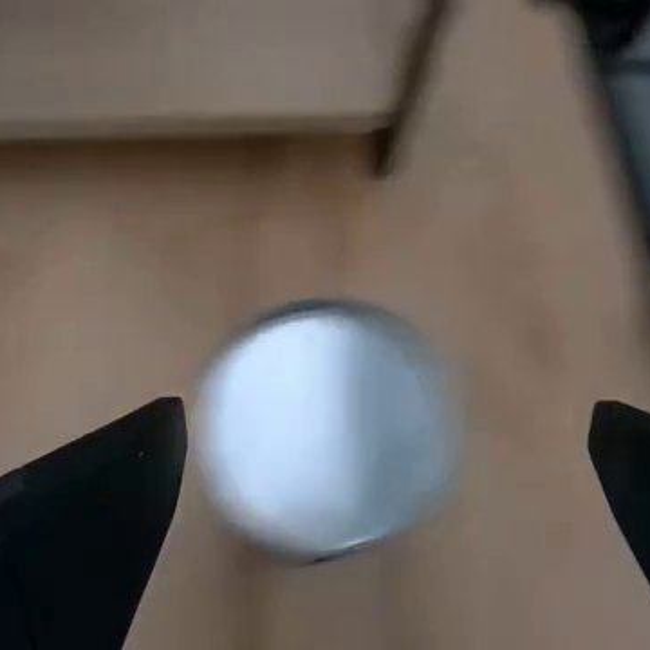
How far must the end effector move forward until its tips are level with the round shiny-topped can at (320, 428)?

3.5 cm.

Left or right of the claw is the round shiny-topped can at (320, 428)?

Left.

